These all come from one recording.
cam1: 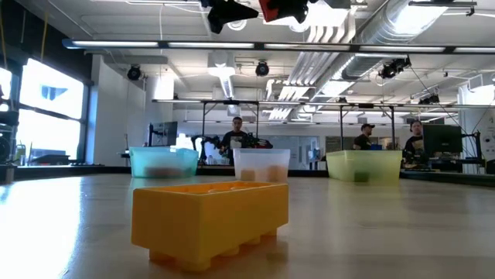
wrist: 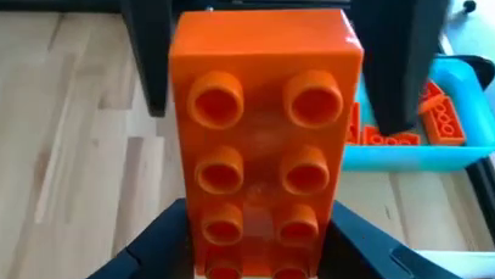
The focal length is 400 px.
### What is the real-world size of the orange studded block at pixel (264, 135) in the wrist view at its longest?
Approximately 6.2 centimeters

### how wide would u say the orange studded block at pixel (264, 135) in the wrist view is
Approximately 3.1 centimeters

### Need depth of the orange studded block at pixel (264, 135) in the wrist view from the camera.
Approximately 7.4 centimeters

